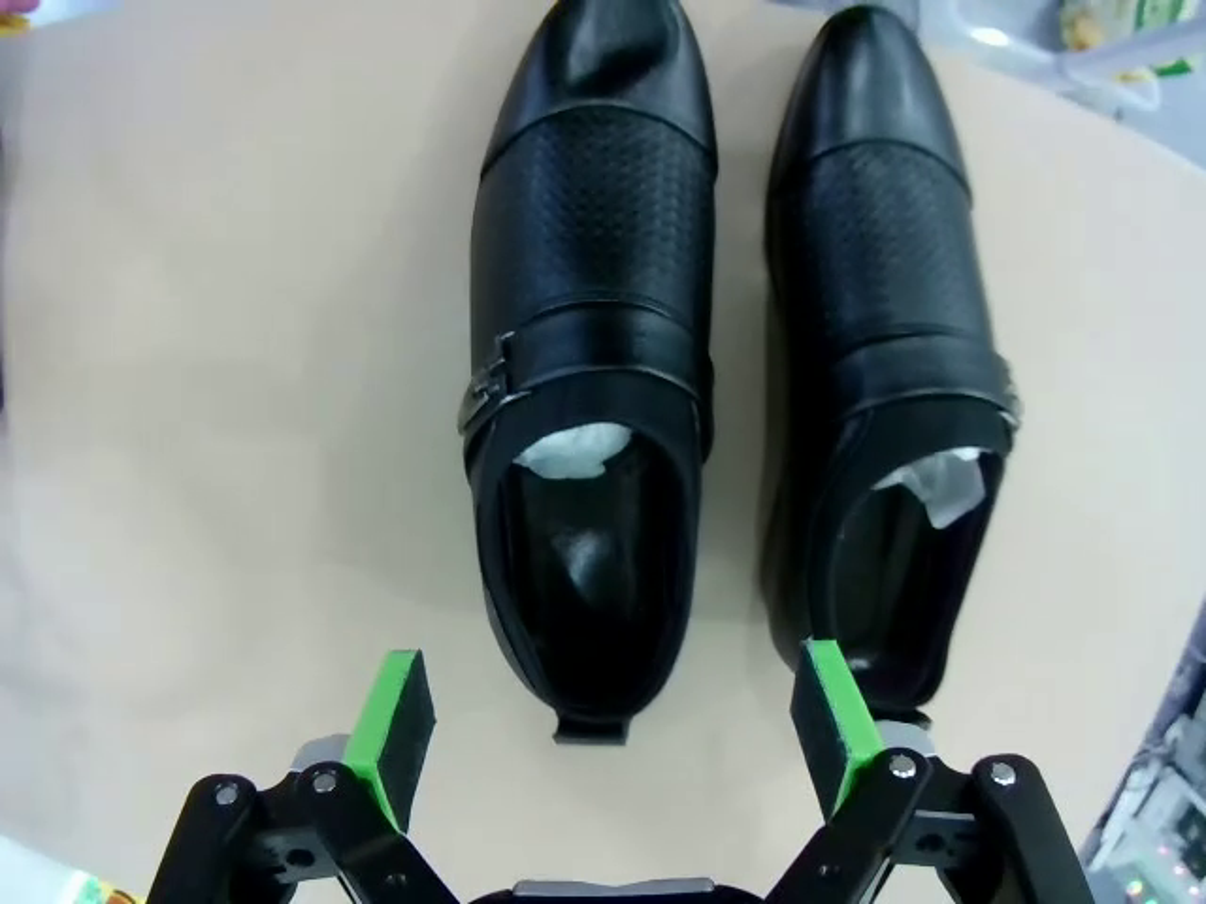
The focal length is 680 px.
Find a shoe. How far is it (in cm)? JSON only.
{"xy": [588, 400], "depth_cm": 18.4}
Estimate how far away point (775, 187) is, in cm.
24.0
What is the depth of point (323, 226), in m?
0.251
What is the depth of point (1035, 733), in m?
0.340
